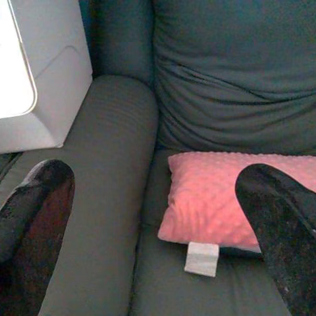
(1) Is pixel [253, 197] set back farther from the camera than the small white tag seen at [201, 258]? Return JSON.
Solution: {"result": false}
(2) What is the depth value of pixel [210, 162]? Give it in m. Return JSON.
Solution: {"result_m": 0.487}
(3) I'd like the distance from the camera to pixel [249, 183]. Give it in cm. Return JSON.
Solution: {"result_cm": 9.8}
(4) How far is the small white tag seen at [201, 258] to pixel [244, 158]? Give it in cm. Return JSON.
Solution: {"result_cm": 19.7}
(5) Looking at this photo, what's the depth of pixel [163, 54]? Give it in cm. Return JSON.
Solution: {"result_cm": 61.7}
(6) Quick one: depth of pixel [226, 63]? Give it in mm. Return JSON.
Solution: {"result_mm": 574}
